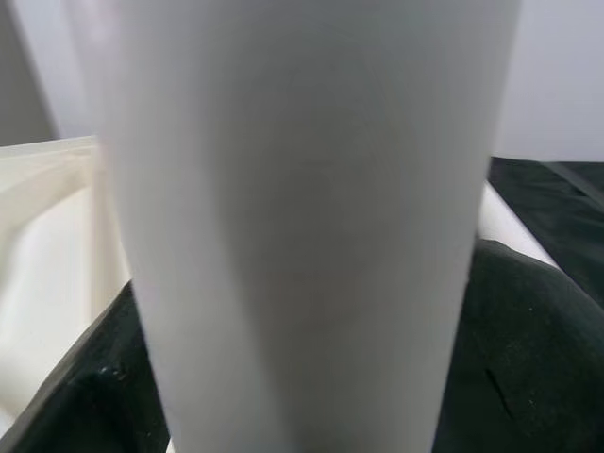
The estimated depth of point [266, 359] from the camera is 6.0 cm.
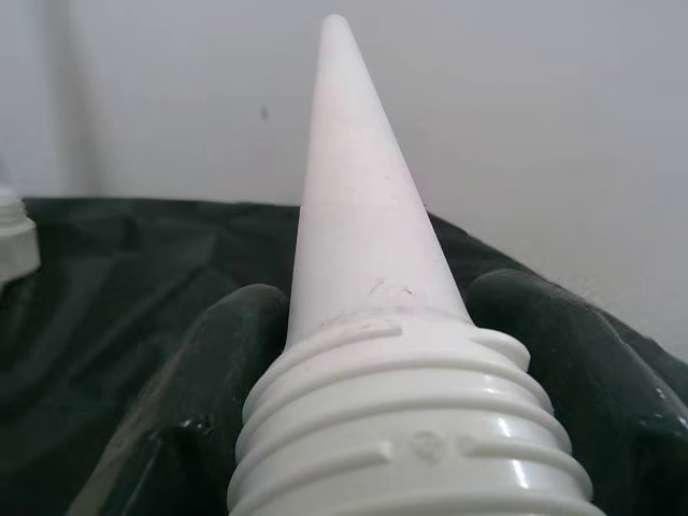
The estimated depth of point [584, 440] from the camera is 6.1 cm.
